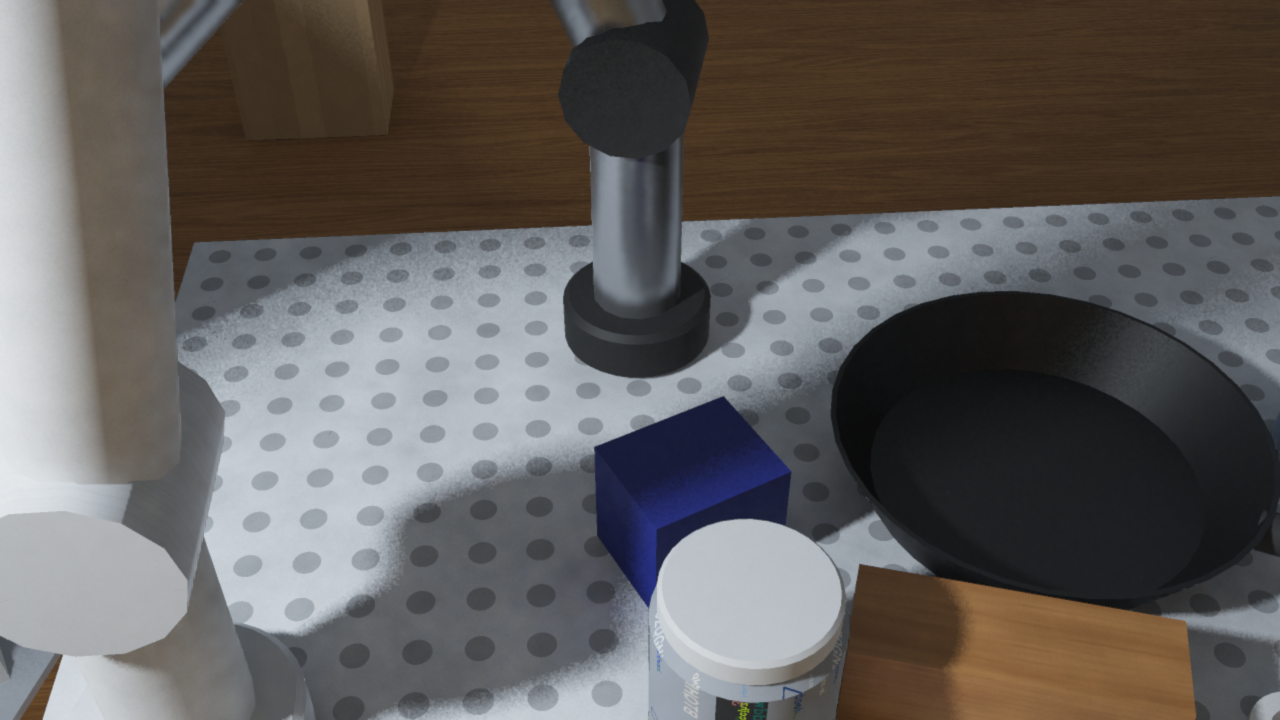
Depth estimate for the block seen at 682,485, please.
About 643mm
Depth ordering question: the jar seen at 747,627 in front of the pan seen at 1055,449 relative to the camera?
Yes
how far away is the pan seen at 1055,449 from the block seen at 682,485
About 248mm
Is the surface at 756,523 at a shallower depth than the surface at 1137,607?
Yes
Which has the larger distance to the camera, the surface at 1002,568 or the surface at 141,624?
The surface at 1002,568
